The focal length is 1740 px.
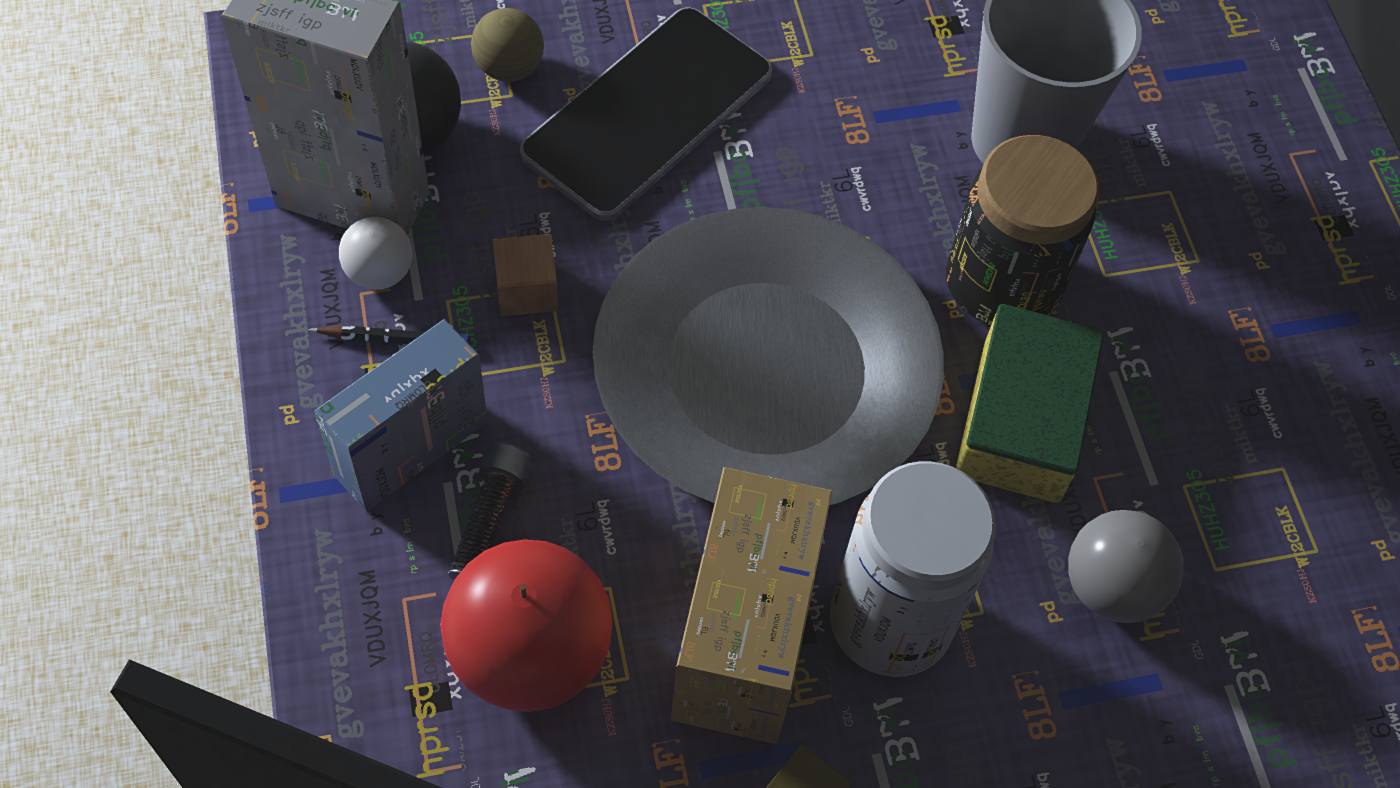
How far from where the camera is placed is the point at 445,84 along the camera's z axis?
97.5 cm

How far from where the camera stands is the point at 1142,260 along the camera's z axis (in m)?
1.00

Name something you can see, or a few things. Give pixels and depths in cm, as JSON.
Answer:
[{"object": "phone", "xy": [645, 113], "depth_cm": 102.8}, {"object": "box", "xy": [331, 106], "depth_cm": 88.7}]

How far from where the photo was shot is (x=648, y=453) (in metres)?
0.91

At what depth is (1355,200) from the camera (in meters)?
1.03

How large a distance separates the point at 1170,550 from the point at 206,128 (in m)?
1.33

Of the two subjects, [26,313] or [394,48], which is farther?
[26,313]

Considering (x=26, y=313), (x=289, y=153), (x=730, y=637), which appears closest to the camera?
(x=730, y=637)

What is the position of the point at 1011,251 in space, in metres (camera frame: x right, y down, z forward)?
(0.162, -0.074, 0.909)

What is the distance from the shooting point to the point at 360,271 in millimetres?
943

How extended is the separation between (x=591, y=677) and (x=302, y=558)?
0.17m

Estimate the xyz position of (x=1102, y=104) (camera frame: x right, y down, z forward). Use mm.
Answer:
(223, -161, 967)

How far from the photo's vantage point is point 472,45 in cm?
102.4

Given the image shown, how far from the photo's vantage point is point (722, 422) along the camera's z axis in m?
0.94

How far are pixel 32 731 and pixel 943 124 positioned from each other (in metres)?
1.02

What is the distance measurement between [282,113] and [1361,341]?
0.61m

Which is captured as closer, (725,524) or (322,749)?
(322,749)

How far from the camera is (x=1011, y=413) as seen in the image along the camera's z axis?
35.68 inches
